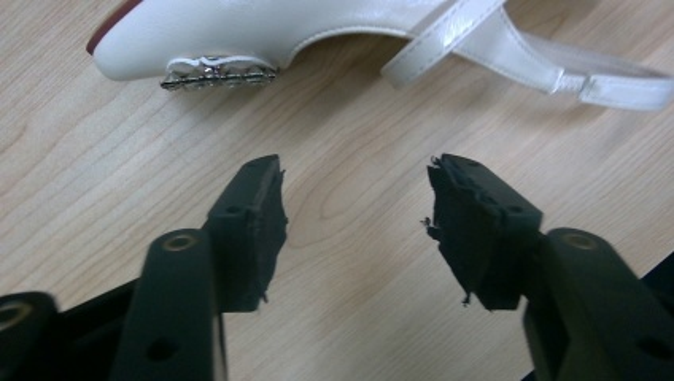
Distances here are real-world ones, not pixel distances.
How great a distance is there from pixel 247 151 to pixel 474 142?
0.11 metres

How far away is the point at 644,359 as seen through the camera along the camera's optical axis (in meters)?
0.05

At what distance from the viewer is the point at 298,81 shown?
0.17 metres

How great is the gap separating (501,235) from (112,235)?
176 millimetres

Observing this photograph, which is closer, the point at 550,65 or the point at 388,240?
the point at 550,65

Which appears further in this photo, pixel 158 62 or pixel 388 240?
pixel 388 240

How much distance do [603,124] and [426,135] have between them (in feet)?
0.29

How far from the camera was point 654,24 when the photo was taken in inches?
6.60

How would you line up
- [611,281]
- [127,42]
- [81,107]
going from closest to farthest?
[611,281] → [127,42] → [81,107]

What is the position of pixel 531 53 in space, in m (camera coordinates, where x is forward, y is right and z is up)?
(0.122, 0.070, 0.049)

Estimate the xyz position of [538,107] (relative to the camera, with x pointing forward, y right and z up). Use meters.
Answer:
(0.169, 0.100, 0.041)

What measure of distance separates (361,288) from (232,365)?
77 mm

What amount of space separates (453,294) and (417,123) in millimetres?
88

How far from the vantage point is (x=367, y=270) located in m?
0.17

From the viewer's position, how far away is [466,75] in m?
0.17

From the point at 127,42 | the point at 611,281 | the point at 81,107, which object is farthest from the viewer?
the point at 81,107

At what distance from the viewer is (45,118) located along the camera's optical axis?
16.7 cm

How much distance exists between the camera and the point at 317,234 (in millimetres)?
171

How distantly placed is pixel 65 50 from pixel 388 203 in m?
0.17

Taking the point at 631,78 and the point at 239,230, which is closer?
the point at 239,230

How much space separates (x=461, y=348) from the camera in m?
0.17

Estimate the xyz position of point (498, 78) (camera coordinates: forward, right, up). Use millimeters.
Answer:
(168, 80, 55)

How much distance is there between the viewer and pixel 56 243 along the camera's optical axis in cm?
17.0
